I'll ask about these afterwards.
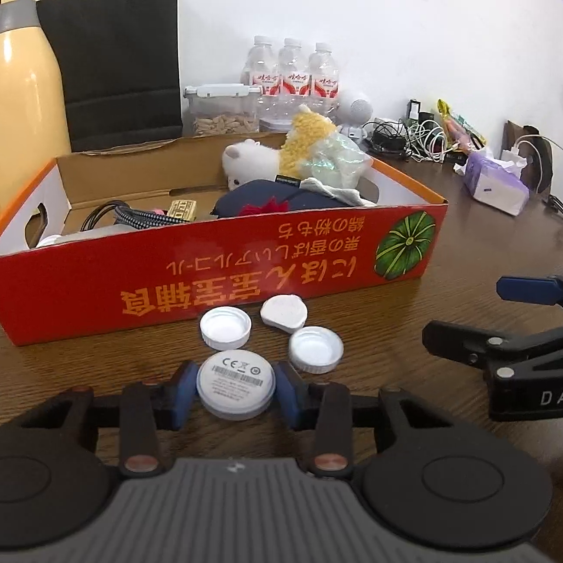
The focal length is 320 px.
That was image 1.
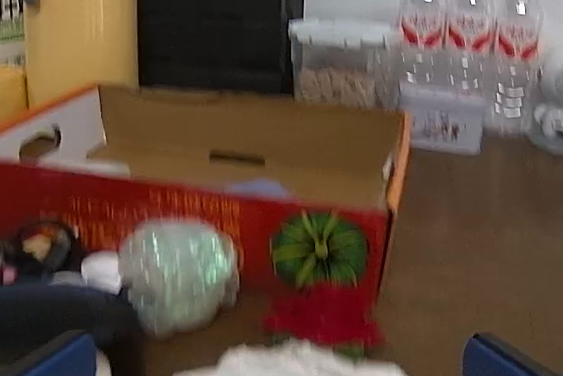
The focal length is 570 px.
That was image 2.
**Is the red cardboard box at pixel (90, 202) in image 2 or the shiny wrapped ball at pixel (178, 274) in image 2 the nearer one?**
the shiny wrapped ball

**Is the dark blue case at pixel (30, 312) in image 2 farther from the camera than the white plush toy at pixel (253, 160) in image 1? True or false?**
false

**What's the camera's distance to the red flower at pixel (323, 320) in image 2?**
~29.0 centimeters

